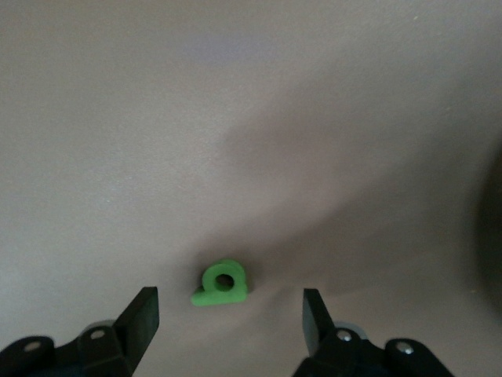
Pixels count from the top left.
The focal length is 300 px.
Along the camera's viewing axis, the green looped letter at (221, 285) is eighteen centimetres out.
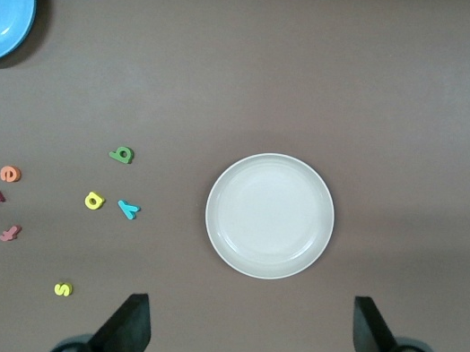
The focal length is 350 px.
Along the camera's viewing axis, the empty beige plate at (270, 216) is fifty-five centimetres out.
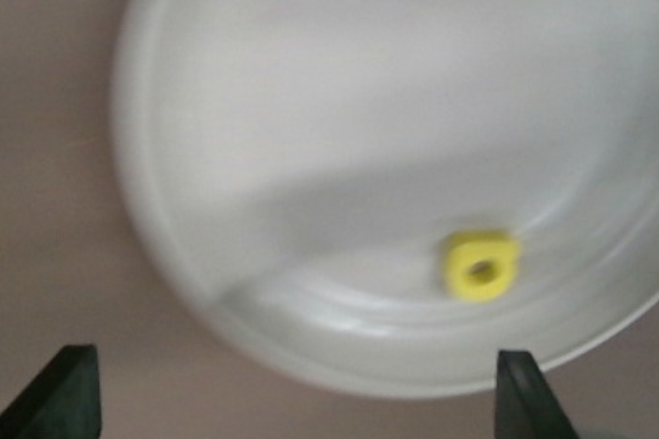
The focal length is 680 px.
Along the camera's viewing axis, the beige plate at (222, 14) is nineteen centimetres out.
